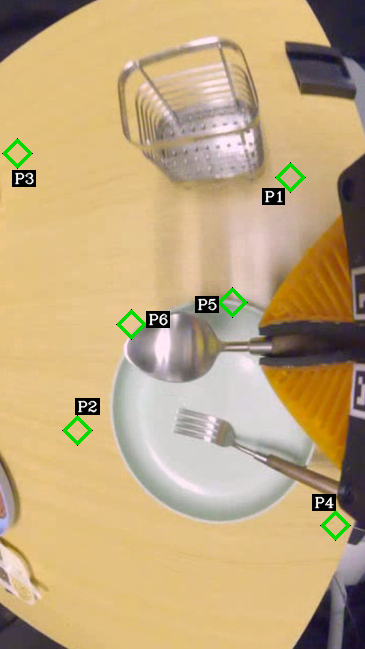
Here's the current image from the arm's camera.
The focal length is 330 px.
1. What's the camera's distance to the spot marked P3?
34 cm
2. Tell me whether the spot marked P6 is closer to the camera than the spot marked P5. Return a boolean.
False
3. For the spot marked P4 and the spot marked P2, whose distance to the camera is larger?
The spot marked P2
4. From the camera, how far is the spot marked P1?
25 cm
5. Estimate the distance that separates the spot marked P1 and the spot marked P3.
37 cm
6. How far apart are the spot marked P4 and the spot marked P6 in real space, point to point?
32 cm
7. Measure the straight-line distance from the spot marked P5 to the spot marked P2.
24 cm
